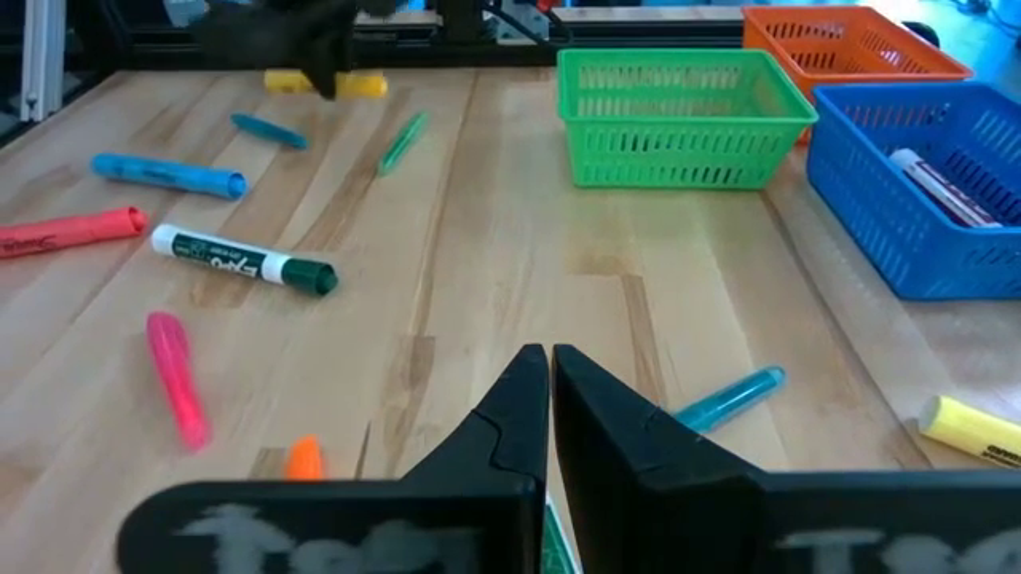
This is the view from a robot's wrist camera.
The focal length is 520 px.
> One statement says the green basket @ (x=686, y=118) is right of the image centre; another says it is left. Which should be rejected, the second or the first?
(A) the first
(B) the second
B
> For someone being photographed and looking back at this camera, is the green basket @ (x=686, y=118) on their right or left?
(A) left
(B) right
A
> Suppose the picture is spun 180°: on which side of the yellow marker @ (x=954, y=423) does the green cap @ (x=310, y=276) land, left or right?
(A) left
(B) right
B
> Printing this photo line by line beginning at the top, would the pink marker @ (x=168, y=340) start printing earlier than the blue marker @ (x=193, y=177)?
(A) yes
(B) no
B
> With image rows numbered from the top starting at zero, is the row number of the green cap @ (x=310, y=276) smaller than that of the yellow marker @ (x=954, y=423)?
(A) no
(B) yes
B
